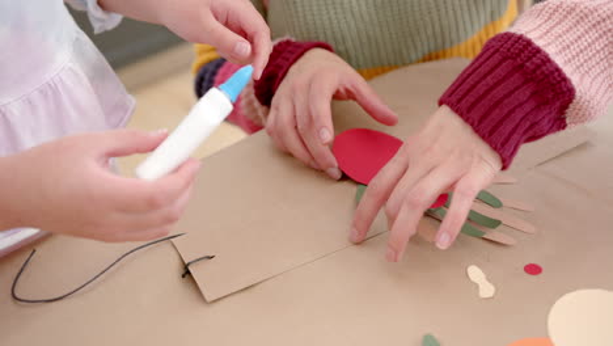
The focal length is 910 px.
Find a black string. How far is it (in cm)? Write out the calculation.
Pixel: (87, 282)
Edges: (12, 295), (184, 233)
Span in the image = sqrt((184 - 12)**2 + (295 - 233)**2) = 183 px
Physical span ~ 15.1 cm
Depth = focal length * physical span / span in the image = 910 * 15.1 / 183 = 75.1 cm
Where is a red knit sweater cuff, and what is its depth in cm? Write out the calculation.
Pixel: (511, 95)
Edges: (439, 104), (573, 87)
Span in the image = sqrt((573 - 439)**2 + (104 - 87)**2) = 135 px
Physical span ~ 11.0 cm
Depth = focal length * physical span / span in the image = 910 * 11.0 / 135 = 74.1 cm
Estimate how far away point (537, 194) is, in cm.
76.2
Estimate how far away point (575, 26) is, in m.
0.735
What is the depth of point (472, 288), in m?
0.689
